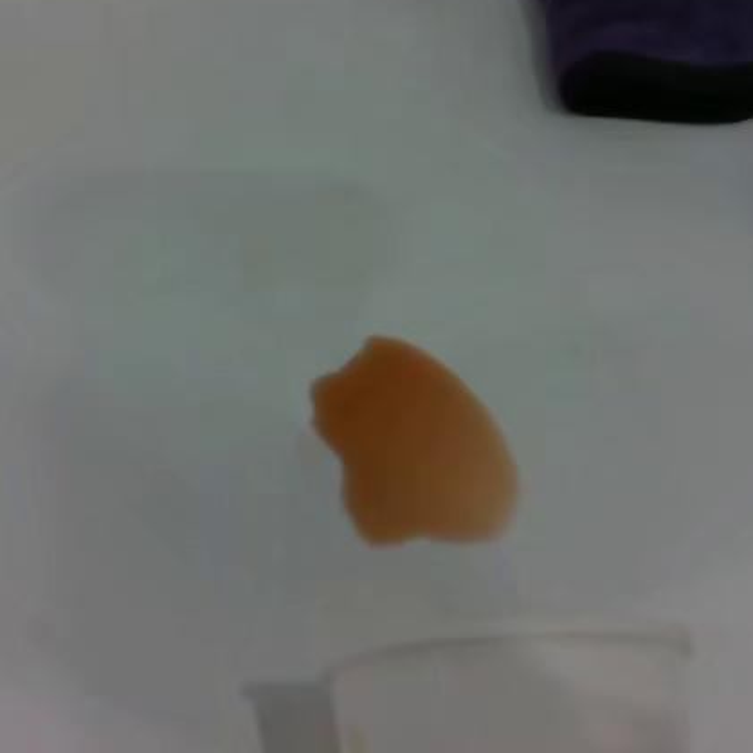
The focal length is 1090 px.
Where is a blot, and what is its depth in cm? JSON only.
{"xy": [418, 442], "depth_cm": 29.7}
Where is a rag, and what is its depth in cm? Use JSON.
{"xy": [662, 6], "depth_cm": 38.5}
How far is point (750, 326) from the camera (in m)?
0.345
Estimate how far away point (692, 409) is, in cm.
32.2
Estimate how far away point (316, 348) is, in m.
0.309
